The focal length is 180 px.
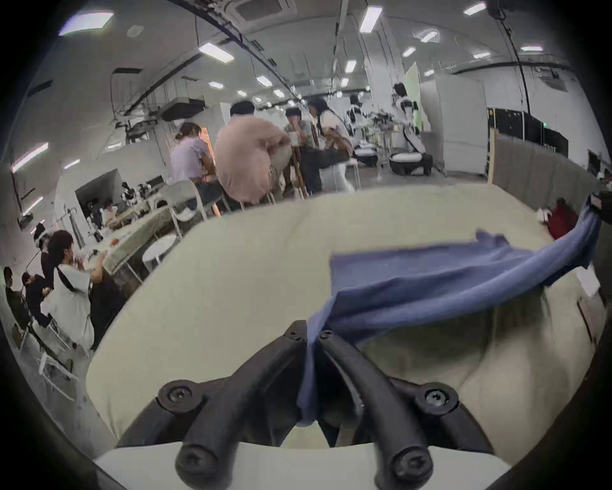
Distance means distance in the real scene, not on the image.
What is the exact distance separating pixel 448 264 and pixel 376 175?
2747 millimetres

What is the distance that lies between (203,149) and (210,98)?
6.511 metres

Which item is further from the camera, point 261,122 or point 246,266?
point 261,122

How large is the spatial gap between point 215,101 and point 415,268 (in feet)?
26.782

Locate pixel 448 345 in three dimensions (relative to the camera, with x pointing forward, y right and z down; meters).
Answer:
(0.223, 0.248, 0.176)

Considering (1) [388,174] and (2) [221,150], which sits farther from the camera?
(1) [388,174]

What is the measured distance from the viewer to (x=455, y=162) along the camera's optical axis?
2158 mm

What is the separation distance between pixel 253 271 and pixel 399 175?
2.878 m

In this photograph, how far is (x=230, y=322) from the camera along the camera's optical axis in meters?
0.370

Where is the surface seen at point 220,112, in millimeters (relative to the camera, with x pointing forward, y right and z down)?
(4765, -2994, -4646)

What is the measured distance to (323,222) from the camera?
0.681 m

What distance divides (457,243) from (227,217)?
107.9 cm

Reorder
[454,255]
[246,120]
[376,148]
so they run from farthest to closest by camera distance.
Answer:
[376,148]
[246,120]
[454,255]

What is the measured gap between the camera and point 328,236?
1.933 ft

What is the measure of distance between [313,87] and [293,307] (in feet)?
27.881

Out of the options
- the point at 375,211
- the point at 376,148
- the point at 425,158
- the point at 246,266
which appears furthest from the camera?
the point at 376,148

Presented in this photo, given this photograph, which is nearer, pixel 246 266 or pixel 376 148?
pixel 246 266

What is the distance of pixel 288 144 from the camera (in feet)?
4.510

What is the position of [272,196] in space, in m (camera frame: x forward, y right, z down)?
(1.390, -0.273, -0.385)

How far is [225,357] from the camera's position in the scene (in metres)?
0.296

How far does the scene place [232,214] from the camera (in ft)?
3.297

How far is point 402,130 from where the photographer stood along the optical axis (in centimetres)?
221.5

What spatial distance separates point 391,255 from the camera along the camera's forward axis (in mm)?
437
